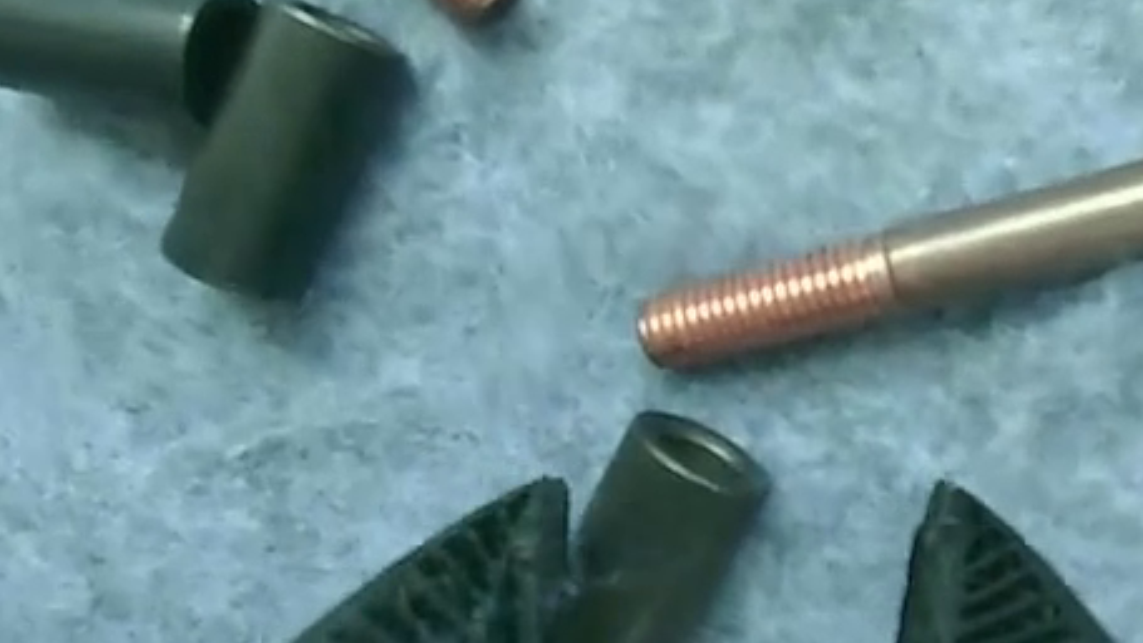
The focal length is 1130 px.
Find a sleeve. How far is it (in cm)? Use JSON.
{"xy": [639, 568], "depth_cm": 12.3}
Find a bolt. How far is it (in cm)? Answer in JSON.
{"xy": [998, 234], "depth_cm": 11.6}
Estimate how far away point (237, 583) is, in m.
0.15
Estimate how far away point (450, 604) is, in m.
0.10
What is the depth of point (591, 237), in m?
0.14
